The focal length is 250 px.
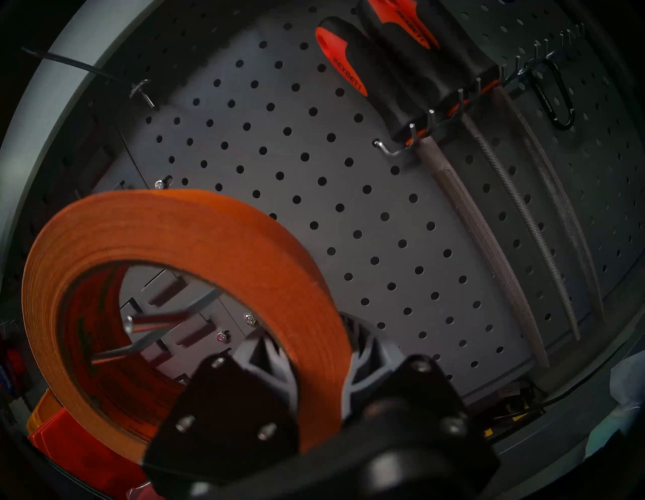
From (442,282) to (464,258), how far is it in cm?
2.6

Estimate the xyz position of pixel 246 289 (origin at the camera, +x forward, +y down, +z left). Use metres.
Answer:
(0.067, 0.012, 0.020)

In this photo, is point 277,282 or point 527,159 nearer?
point 277,282

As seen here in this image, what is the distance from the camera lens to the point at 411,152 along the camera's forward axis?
7.04 inches

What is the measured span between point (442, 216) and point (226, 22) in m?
0.252

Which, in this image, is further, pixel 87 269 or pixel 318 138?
pixel 318 138

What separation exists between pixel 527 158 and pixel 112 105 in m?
0.391

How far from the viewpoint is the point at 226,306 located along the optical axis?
226mm

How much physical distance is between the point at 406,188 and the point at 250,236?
0.153 meters

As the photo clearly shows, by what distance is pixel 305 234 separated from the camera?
0.203m

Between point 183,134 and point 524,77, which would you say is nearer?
point 524,77

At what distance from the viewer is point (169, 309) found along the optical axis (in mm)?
237

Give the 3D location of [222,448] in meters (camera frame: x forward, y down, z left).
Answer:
(0.045, 0.042, 0.020)

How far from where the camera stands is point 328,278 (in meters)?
0.205

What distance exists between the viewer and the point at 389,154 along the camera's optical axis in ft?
0.564

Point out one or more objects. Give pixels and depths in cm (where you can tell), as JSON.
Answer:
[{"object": "metal hook", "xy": [153, 320]}, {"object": "wide orange tape roll", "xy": [209, 223], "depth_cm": 6.1}, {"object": "dark pegboard", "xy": [313, 174], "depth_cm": 19.4}]

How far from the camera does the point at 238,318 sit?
0.226 m

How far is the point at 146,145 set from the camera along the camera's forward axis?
0.214 metres
